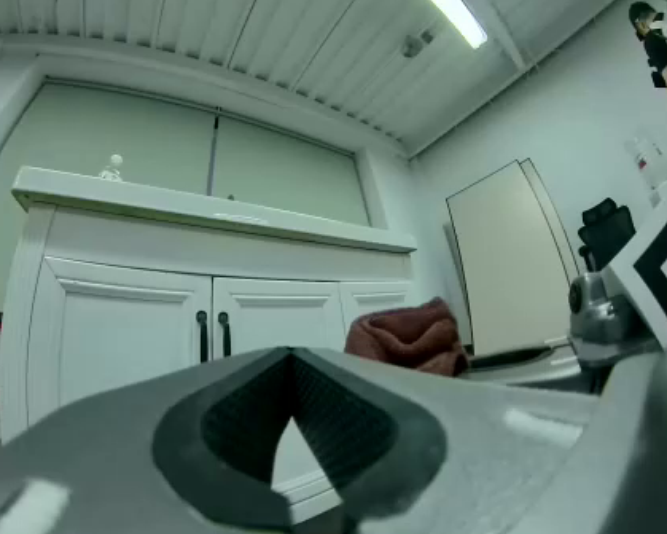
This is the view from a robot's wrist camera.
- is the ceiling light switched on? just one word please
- yes
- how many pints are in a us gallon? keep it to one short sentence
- there are 8 pints in a us gallon.
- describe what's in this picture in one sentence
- a low view past a grey and black gripper shows a white cabinet with black handles, a crumpled reddish-brown cloth, and pale panels leaning against the wall of a white room.
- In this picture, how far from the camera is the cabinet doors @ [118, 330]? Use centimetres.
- ~28.1 cm.
